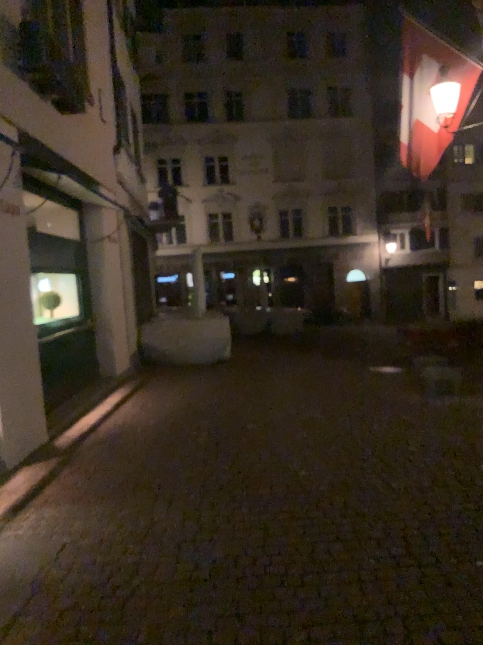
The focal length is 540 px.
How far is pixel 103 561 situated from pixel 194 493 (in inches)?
40.9

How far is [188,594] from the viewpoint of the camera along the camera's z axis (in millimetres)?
2668

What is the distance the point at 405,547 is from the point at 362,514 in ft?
1.53

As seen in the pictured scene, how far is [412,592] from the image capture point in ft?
8.45

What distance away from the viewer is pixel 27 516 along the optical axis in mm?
3594

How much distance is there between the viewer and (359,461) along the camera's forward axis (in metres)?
4.48

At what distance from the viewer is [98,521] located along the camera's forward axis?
11.5 ft

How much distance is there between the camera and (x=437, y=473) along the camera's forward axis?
414cm

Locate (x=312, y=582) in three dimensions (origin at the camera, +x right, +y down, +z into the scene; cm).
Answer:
(36, 133, 271)

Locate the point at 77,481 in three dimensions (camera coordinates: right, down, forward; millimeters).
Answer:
(-1252, 1276, 4195)

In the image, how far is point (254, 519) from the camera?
348cm

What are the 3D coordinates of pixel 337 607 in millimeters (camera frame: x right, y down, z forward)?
(444, 1339, 2502)

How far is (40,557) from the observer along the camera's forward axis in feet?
10.0

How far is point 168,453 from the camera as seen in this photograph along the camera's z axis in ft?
16.0
